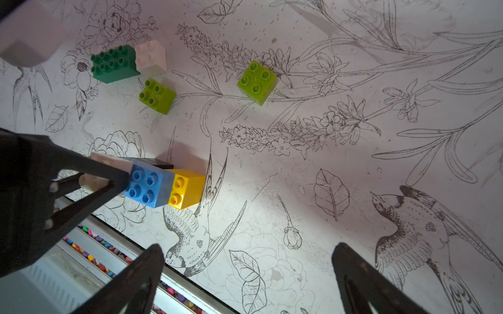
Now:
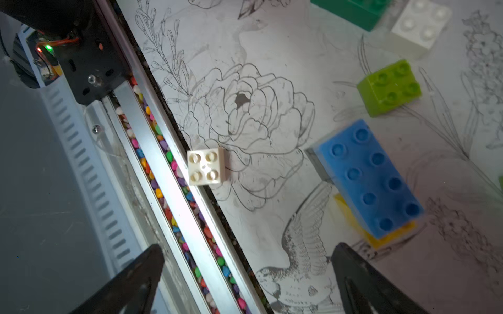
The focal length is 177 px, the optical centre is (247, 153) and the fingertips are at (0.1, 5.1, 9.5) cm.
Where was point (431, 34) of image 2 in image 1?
[153, 57]
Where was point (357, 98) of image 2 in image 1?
[153, 111]
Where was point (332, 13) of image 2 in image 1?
[118, 80]
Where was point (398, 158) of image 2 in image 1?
[192, 124]
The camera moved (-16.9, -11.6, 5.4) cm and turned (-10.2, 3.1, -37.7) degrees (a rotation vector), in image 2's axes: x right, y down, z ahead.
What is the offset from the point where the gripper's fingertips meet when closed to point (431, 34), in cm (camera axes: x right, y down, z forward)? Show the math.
In image 1: (153, 57)
Lens distortion: small
Corrected for the turn = (153, 57) rotated by (10.2, -3.1, 37.7) degrees = (230, -40)
Shift in x = 230 - 431 = -201 px
Pixels from centre = 230 - 247 = -17 px
Depth = (focal length * move right - pixels from centre * move ahead) / shift = (177 * (-16.9) - (-17) * 5.4) / (-201) = (-2991.3 - (-91.8)) / (-201) = -2899.5 / (-201) = 14.4 cm
Right of the camera: about 15.1 cm
Down from the camera: about -9.1 cm
From the fingertips = (right, down, depth) - fingertips = (15.1, -9.1, 14.4) - (0.1, 5.1, 9.5) = (15.0, -14.2, 4.9) cm
Between the fingers? no
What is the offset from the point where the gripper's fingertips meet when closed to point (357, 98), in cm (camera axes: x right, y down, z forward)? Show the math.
In image 1: (153, 111)
Lens distortion: small
Corrected for the turn = (153, 111) rotated by (10.2, -3.1, 37.7) degrees = (194, 17)
Shift in x = 194 - 357 = -163 px
Pixels from centre = 194 - 247 = -53 px
Depth = (focal length * move right - pixels from centre * move ahead) / shift = (177 * (-16.9) - (-53) * 5.4) / (-163) = (-2991.3 - (-286.2)) / (-163) = -2705.1 / (-163) = 16.6 cm
Right of the camera: about 10.4 cm
Down from the camera: about -4.8 cm
From the fingertips = (right, down, depth) - fingertips = (10.4, -4.8, 16.6) - (0.1, 5.1, 9.5) = (10.3, -9.9, 7.1) cm
Between the fingers? no
